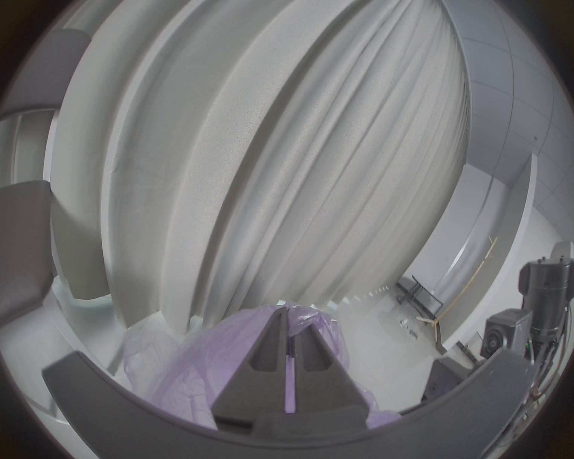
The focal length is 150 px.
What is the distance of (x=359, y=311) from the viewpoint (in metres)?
1.119

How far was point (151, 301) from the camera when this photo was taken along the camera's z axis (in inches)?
16.35

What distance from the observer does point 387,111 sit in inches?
15.63

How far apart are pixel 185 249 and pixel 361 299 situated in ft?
4.859

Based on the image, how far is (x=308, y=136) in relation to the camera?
286 mm

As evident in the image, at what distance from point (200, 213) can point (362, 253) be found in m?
0.743

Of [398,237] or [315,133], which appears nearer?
[315,133]

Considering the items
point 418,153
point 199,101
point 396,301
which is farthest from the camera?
point 396,301

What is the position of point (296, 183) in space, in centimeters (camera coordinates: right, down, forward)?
(2.2, -10.0, 32.4)

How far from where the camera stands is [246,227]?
37.0cm

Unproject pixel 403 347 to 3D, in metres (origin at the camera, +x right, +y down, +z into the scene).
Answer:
(0.958, 0.966, 0.879)

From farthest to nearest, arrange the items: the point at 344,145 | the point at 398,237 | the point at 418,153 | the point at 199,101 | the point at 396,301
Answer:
the point at 396,301 → the point at 398,237 → the point at 418,153 → the point at 344,145 → the point at 199,101

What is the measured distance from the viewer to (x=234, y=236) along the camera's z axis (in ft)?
1.242

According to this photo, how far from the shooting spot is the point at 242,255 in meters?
0.381

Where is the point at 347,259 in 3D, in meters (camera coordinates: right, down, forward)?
(0.285, 0.135, 0.684)

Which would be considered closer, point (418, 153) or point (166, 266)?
point (166, 266)

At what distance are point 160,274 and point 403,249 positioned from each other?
1716 mm

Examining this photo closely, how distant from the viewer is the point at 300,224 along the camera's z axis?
414 mm

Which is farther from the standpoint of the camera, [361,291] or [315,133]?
[361,291]

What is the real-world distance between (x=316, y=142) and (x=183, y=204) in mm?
317

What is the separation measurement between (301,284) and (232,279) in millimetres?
390

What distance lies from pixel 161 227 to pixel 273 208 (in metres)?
0.302

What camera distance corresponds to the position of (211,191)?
28.3 cm
